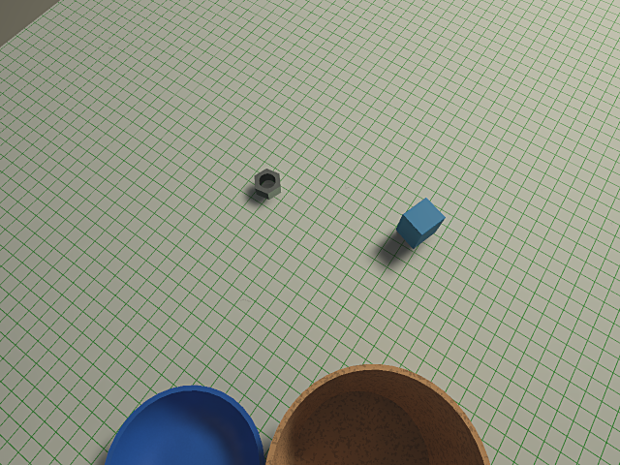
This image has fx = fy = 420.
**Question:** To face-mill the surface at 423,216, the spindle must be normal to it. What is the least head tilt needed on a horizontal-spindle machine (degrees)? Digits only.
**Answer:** 90

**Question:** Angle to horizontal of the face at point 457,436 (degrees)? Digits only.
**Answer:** 87

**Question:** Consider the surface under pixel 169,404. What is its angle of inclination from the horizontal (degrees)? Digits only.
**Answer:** 58

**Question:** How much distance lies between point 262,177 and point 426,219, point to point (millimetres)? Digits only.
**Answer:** 127

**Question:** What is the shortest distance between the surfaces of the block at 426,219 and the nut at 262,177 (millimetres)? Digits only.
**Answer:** 92

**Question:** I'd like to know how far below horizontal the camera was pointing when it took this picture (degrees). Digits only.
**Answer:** 67

